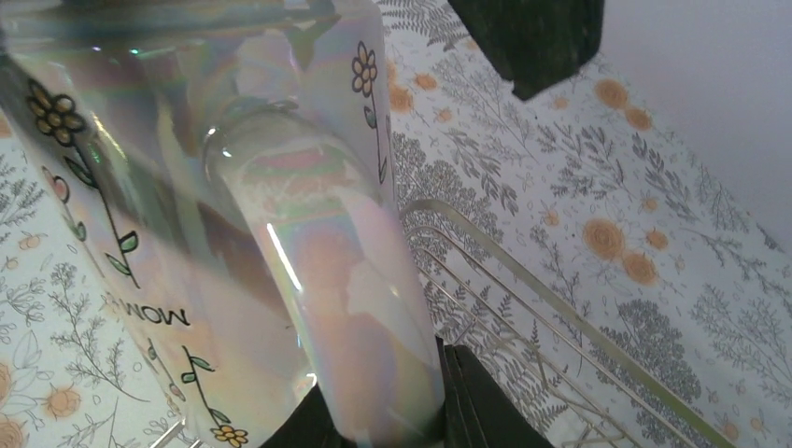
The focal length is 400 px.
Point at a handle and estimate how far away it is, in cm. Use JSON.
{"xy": [284, 170], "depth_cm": 6.3}
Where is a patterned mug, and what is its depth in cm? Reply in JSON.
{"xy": [196, 109], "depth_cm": 7.0}
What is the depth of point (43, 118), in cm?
6.9
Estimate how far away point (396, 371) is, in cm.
6.0
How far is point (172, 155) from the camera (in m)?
0.072
